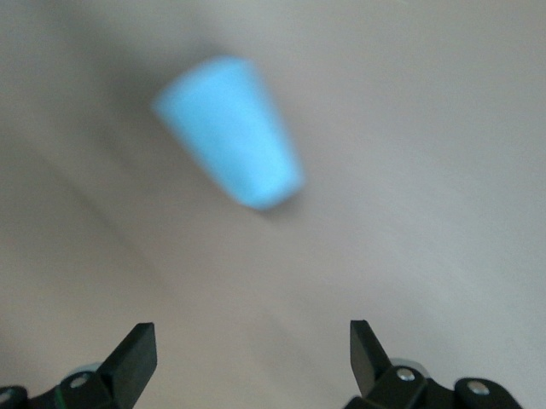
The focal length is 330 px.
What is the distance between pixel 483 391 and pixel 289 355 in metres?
0.277

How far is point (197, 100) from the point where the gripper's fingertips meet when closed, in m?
0.155

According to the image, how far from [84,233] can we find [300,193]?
0.720 feet

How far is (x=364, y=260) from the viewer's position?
318 mm

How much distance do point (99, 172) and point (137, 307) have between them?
145mm

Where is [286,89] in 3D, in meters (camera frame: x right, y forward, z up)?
(0.010, 0.289, 0.102)

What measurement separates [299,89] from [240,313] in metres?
0.225

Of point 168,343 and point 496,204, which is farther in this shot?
point 168,343

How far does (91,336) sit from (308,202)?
279mm

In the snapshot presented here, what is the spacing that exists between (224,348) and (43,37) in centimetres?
34.6

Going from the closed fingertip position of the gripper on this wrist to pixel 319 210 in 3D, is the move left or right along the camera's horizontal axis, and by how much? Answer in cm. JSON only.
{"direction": "right", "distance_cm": 5.3}

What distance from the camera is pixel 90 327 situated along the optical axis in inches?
14.05

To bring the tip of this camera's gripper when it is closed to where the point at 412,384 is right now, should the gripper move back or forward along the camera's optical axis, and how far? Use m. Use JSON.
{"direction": "back", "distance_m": 0.066}

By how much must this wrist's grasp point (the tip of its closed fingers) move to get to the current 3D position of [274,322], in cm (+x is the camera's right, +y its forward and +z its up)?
(1.0, 17.4, -6.0)

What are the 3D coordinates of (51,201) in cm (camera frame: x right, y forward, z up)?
(-22.2, 32.5, 0.4)

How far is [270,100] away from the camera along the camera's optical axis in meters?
0.291

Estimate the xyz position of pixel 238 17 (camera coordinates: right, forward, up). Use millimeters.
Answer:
(-31, 280, 161)

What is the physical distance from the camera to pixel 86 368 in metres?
0.362

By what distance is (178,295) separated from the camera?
340 millimetres

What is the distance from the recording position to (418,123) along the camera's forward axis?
0.289 metres

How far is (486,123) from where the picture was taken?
0.285 meters

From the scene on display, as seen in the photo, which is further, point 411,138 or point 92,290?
point 92,290

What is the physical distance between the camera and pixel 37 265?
0.340 metres

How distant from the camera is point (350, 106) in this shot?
0.945ft

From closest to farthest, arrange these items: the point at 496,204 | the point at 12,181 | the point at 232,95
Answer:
the point at 232,95 → the point at 496,204 → the point at 12,181

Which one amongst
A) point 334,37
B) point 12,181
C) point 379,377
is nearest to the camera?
point 379,377
